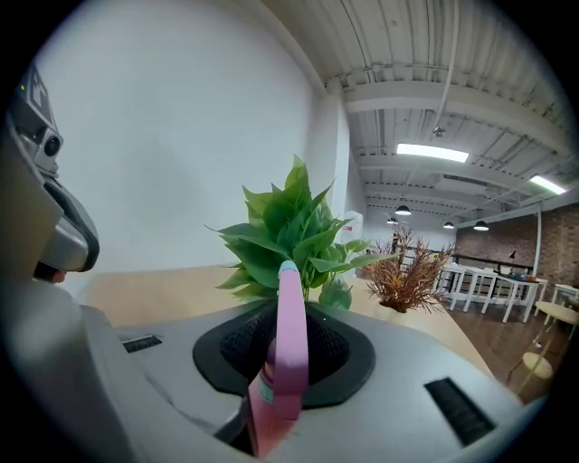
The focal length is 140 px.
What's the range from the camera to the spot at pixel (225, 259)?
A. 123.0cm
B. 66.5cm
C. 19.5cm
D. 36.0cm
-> B.
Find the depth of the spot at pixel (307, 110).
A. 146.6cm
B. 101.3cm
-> B.
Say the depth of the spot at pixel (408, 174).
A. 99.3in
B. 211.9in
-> A.
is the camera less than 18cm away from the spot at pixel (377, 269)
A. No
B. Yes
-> A.
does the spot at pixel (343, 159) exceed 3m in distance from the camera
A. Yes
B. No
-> B.
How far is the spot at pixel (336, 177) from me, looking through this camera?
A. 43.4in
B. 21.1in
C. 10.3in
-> A.
